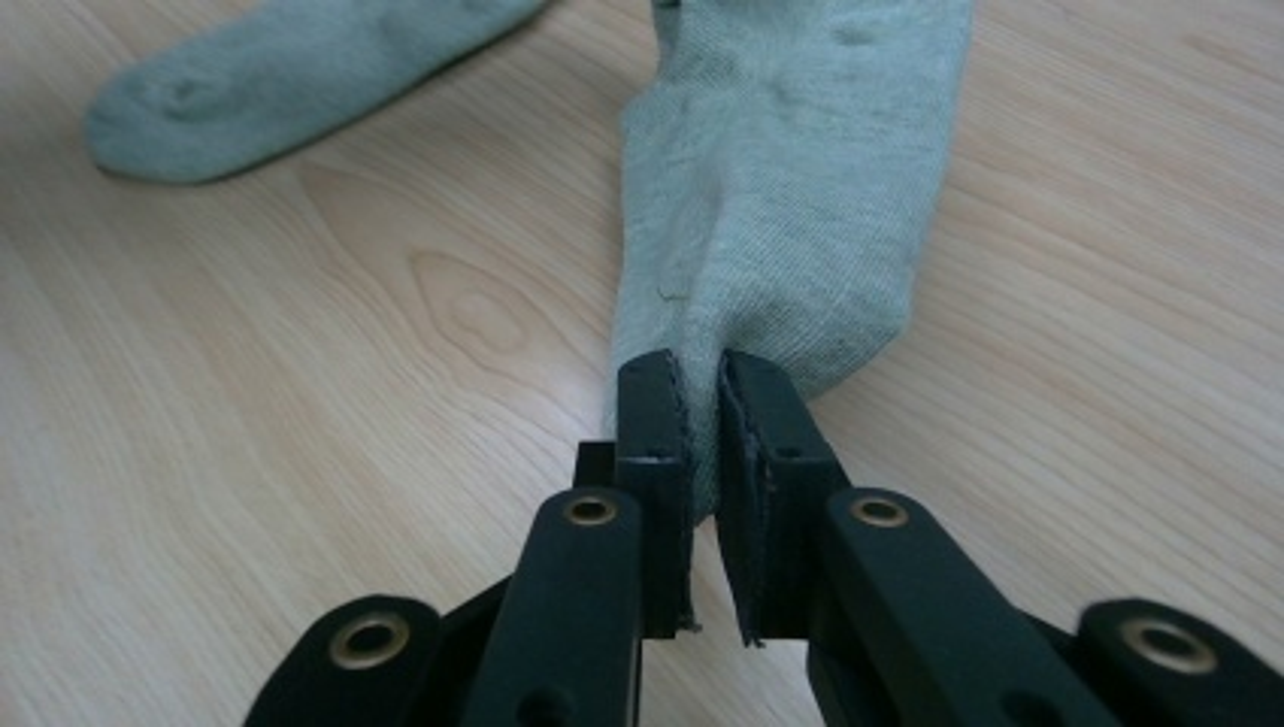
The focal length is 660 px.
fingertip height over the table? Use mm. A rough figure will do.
37 millimeters
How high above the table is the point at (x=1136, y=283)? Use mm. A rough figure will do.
0 millimeters
